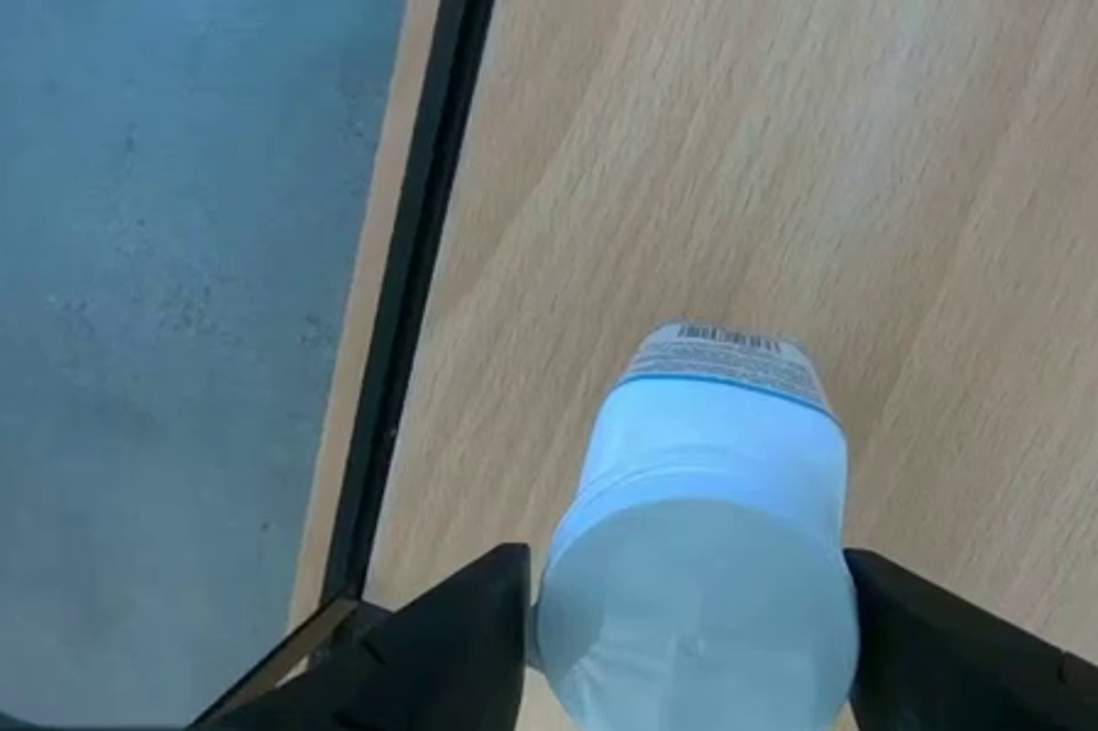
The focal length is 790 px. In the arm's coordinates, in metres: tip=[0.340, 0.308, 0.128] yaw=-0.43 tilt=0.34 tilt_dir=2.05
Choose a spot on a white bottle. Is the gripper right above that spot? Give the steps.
White bottle: at (698, 619)
Going straight down, the gripper lands at: (688, 585)
Gap right in the image ≈ 0.005 m
Gap up in the image ≈ 0.003 m
Image right, in the arm's axes = (cos(yaw), sin(yaw)) = (cos(-0.43), sin(-0.43)) = (0.909, -0.417)
Image up, in the arm's axes = (-sin(yaw), cos(yaw)) = (0.417, 0.909)
Move = gap right · image right + gap up · image up = 0.005 · (0.909, -0.417) + 0.003 · (0.417, 0.909) = (0.006, 0.001) m
New position = tip + move = (0.340, 0.308) + (0.006, 0.001) = (0.346, 0.309) m
Length of the move = √(0.006² + 0.001²) = 0.006 m
Lined up (within 0.02 m)? 0.006 < 0.02, so yes
